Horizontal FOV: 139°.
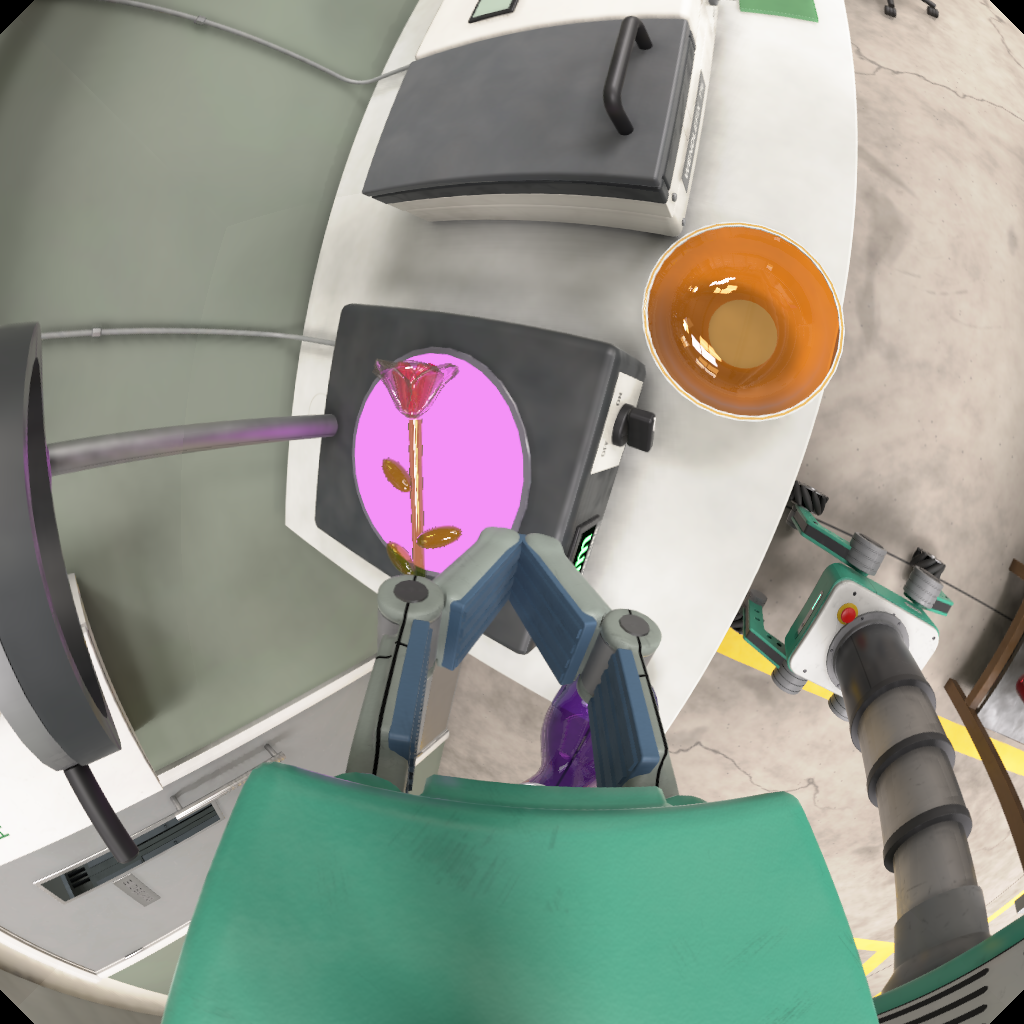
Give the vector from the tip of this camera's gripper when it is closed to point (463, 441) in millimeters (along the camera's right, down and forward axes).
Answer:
(-39, -75, 200)

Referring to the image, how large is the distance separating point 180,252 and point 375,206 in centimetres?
28.0

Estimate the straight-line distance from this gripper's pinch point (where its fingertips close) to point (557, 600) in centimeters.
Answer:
2.5

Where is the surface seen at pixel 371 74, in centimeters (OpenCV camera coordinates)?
(-24.1, -74.9, 41.2)

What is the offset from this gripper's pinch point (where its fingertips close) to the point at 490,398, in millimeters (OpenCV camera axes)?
(-17, -104, 180)

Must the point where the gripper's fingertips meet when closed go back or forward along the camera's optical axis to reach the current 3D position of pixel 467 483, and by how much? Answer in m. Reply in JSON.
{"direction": "forward", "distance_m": 0.205}

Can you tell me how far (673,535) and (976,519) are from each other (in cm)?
122.6

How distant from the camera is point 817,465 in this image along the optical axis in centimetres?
93.5

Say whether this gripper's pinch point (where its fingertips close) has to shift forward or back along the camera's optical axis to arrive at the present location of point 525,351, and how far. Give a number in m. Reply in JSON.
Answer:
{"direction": "forward", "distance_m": 0.162}

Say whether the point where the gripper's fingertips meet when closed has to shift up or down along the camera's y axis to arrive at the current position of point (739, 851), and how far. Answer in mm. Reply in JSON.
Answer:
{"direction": "down", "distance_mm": 20}

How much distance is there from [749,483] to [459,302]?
345mm

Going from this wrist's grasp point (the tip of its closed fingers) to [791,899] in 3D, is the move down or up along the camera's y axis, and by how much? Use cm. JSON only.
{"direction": "down", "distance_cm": 2.4}

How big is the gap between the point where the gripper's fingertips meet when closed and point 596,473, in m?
0.198

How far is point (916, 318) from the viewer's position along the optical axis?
68.3cm

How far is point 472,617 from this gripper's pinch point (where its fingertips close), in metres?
0.030

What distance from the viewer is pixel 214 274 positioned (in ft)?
1.386

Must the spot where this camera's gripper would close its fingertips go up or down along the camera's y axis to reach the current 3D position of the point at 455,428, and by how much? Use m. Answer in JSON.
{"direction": "up", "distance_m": 0.085}

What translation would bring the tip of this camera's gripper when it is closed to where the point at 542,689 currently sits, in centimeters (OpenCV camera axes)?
(3.5, 18.8, 33.7)

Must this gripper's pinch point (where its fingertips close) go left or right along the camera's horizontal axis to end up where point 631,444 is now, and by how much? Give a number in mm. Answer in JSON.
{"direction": "right", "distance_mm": 92}

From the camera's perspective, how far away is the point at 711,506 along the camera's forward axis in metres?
0.335
